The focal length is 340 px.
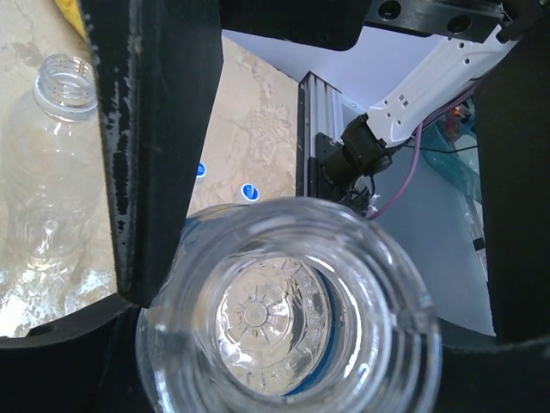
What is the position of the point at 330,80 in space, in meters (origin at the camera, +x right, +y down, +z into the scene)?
(0.118, -0.305, 0.792)

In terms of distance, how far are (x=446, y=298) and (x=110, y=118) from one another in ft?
2.381

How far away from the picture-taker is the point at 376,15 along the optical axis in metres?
0.099

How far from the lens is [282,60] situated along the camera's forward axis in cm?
74.7

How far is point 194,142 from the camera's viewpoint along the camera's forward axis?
7.1cm

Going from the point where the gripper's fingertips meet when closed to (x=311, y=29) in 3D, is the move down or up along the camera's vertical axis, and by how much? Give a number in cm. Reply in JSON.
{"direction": "up", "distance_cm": 7.8}

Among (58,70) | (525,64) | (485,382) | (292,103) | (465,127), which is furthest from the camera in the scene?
(465,127)

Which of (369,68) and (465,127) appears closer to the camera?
(369,68)

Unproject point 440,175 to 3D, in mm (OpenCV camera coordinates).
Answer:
(441, -94, 919)

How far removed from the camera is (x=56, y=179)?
0.219 meters

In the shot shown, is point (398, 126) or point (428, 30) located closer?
point (428, 30)

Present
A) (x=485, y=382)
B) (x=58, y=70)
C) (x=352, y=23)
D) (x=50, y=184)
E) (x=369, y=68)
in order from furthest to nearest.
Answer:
(x=369, y=68)
(x=50, y=184)
(x=58, y=70)
(x=352, y=23)
(x=485, y=382)

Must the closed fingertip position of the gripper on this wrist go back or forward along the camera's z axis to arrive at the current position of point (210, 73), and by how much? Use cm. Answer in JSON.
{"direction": "back", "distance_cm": 7.3}

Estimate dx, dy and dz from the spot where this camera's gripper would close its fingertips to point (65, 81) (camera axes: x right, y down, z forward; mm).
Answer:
(-109, -94, 32)

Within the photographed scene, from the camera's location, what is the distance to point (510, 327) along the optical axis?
0.064 metres

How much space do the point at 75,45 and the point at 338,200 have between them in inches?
17.94

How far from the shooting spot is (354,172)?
577mm

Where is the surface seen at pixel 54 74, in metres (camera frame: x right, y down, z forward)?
(-0.120, -0.071, 0.176)

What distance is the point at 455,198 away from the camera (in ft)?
2.979

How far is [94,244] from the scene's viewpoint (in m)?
0.343

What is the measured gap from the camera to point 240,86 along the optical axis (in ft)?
2.003

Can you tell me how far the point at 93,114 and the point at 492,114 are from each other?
202 mm

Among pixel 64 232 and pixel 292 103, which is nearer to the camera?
pixel 64 232

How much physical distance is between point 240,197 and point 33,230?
0.817 feet

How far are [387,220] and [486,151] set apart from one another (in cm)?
60.5

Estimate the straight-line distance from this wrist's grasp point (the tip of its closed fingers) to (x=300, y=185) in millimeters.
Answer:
435

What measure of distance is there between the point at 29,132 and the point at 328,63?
683 millimetres
